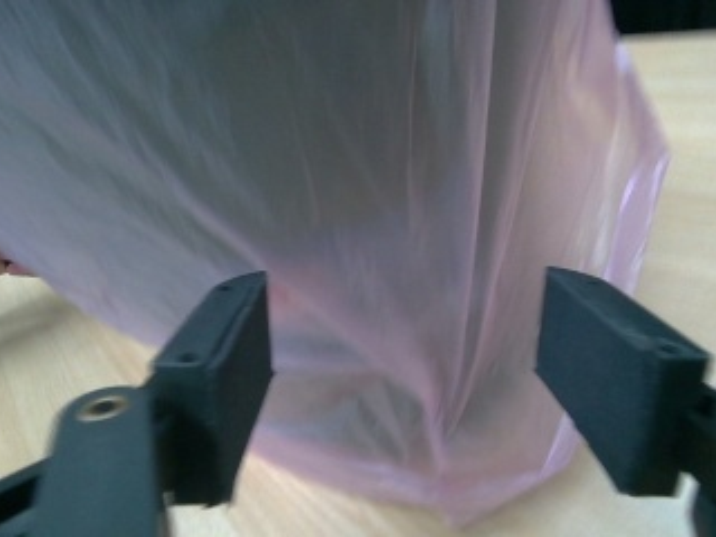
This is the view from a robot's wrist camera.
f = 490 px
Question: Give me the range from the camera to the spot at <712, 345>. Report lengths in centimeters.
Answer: around 19.6 centimeters

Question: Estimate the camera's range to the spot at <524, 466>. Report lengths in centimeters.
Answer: around 17.8 centimeters

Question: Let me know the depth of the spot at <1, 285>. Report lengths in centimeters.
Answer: around 49.0 centimeters

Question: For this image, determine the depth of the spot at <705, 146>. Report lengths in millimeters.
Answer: around 297 millimeters

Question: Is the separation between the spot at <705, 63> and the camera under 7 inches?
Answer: no

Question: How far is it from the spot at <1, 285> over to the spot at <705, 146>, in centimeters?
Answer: around 61.4 centimeters

